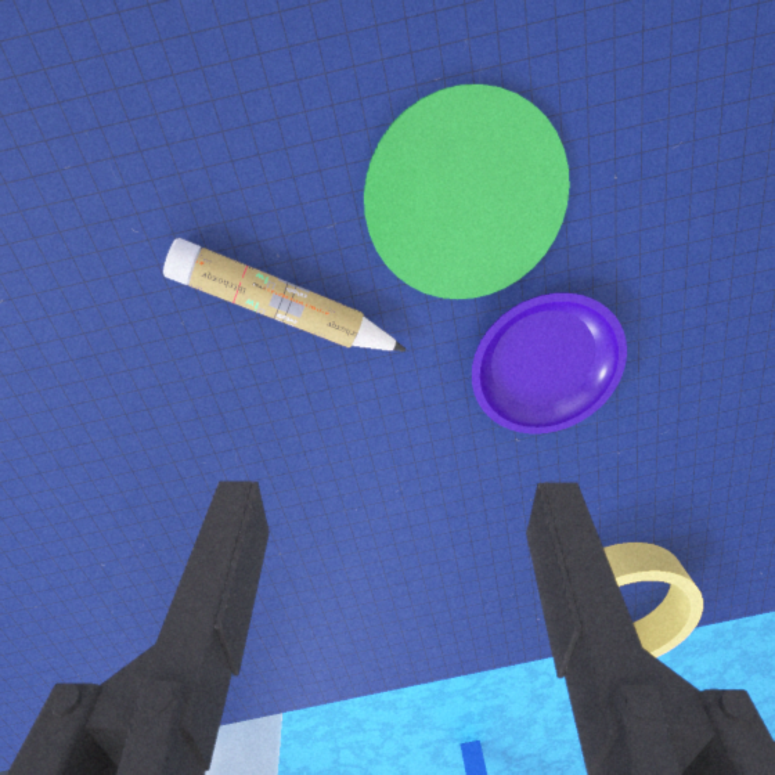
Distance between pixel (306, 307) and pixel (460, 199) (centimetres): 8.2
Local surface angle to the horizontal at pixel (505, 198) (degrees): 0
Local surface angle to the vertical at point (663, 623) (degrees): 0
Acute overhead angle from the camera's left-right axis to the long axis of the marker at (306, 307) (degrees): 25
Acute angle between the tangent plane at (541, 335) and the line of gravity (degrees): 90
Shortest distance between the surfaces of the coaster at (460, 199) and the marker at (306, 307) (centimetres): 2.3
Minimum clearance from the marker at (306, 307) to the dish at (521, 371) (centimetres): 3.4
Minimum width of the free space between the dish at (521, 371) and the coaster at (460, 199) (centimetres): 1.0
